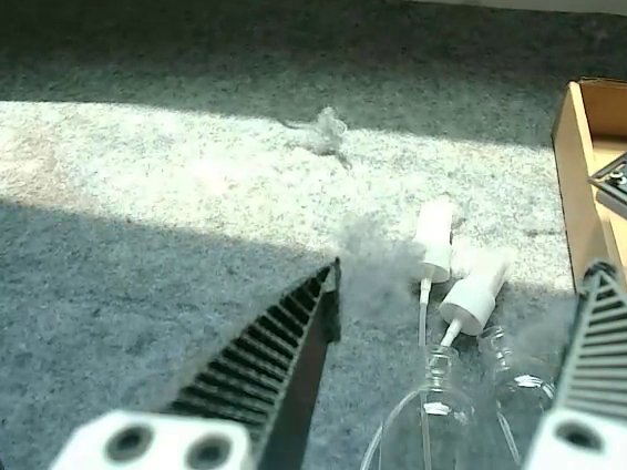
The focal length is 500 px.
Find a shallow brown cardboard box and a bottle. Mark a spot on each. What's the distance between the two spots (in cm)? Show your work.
Shallow brown cardboard box: pixel (606, 114), depth ~ 30.9 cm
Bottle: pixel (427, 430), depth ~ 22.1 cm
Offset in the image plane ~ 19.8 cm
Depth offset = 30.9 - 22.1 = 8.8 cm
Total distance = sqrt(offset in the image plane**2 + depth offset**2) = sqrt(19.8**2 + 8.8**2) = 21.7 cm
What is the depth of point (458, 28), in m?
0.392
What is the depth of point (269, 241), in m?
0.277
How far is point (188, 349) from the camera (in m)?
0.241
